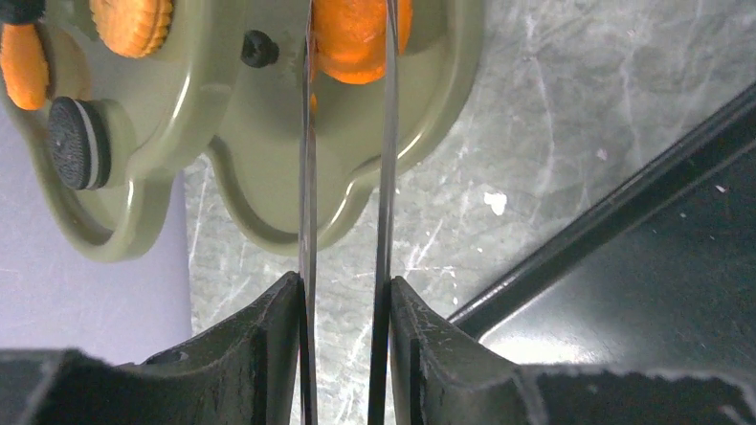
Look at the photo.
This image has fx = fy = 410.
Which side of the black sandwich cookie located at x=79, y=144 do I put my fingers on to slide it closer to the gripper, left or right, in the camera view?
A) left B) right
A)
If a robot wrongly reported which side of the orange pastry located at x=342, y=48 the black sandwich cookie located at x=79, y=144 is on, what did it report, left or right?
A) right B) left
A)
